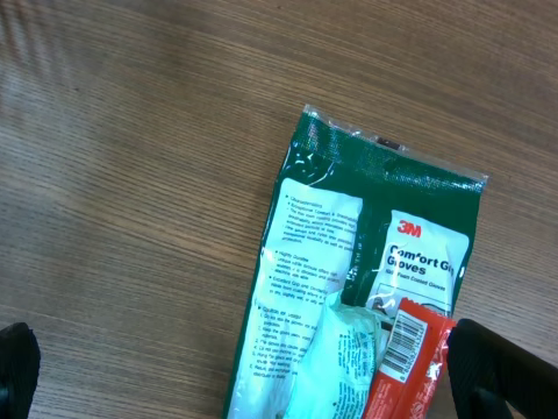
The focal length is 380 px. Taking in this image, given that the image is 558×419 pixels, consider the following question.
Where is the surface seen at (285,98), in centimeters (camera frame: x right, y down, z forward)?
(0.4, -7.3, 24.8)

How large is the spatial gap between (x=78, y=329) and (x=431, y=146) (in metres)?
0.254

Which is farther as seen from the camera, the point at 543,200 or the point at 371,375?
the point at 543,200

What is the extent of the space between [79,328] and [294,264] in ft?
0.418

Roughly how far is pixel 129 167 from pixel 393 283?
17.5 centimetres

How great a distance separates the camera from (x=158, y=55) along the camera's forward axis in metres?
0.232

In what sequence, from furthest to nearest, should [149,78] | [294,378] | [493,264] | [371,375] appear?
[493,264] > [149,78] > [294,378] > [371,375]

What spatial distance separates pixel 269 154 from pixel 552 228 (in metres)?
0.213

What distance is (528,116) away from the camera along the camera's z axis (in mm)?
289

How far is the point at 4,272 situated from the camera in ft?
0.652

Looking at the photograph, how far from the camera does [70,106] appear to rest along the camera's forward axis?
21.6 centimetres

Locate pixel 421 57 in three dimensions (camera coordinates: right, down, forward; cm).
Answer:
(10.0, -10.8, 27.4)

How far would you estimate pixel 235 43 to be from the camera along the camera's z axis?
0.802 feet

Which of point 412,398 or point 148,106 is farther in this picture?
point 148,106

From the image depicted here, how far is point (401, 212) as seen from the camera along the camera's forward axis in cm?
24.1

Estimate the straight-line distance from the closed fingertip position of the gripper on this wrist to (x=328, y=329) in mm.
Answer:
108

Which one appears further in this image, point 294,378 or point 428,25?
point 428,25

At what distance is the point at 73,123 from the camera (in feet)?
0.708

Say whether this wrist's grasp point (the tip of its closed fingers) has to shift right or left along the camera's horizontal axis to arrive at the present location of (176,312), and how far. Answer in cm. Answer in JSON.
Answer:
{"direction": "left", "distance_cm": 5.3}

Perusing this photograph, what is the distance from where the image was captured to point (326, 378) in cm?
19.0

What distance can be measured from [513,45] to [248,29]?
20.0 cm

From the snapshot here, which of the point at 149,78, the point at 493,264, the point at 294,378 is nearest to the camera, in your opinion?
the point at 294,378

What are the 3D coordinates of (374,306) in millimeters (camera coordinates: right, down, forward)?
(57, 59, 232)

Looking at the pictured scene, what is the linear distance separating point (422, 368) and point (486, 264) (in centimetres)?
11.3

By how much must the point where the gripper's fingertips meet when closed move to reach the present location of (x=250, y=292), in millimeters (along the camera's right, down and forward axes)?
(-9, 13, 120)

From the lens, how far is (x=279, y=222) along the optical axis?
8.84 inches

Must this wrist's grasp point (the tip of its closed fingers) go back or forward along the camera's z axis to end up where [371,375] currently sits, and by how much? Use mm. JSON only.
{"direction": "forward", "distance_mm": 94}
